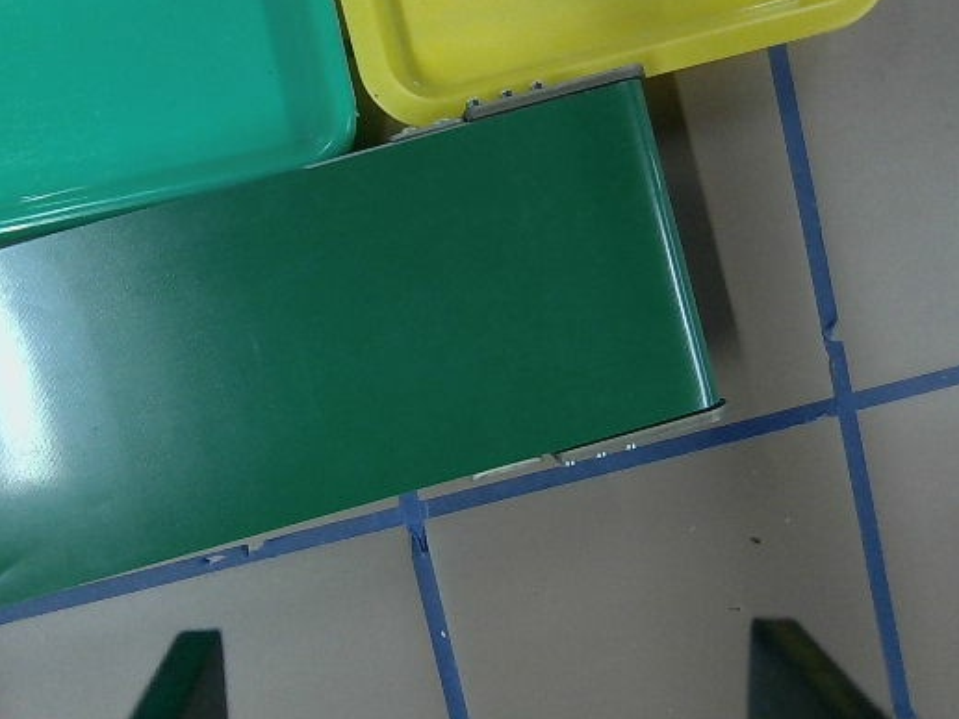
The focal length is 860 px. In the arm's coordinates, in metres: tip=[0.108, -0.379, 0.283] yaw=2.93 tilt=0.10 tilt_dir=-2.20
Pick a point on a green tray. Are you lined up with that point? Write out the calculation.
Green tray: at (110, 397)
Where the gripper would land: (426, 456)
Offset right in the picture ≈ -0.135 m
Offset up in the picture ≈ 0.029 m
Picture right, in the arm's axes = (cos(yaw), sin(yaw)) = (cos(2.93), sin(2.93)) = (-0.978, 0.210)
Picture up, in the arm's axes = (-sin(yaw), cos(yaw)) = (-0.210, -0.978)
Move = offset right × picture right + offset up × picture up = -0.135 × (-0.978, 0.210) + 0.029 × (-0.210, -0.978) = (0.126, -0.057) m
Target = tip + move = (0.108, -0.379) + (0.126, -0.057) = (0.234, -0.436) m
Distance to move = √(0.126² + (-0.057)²) = 0.138 m
Lined up (within 0.02 m)? 0.138 ≥ 0.02, so no
